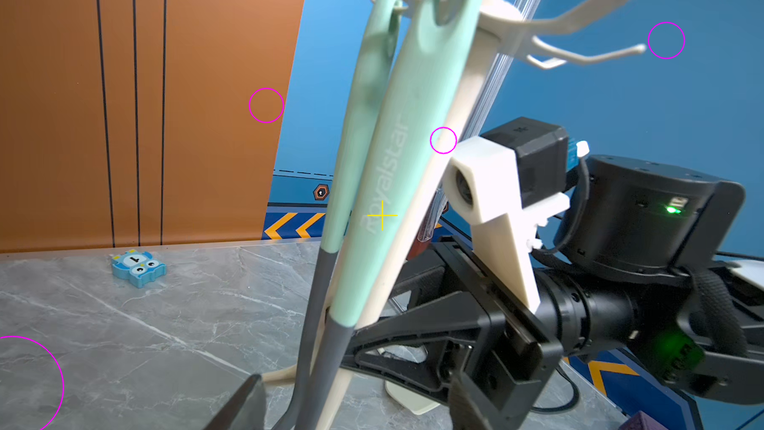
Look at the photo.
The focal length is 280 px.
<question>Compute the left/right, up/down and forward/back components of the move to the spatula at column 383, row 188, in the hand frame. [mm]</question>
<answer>7 millimeters right, 59 millimeters up and 20 millimeters forward</answer>
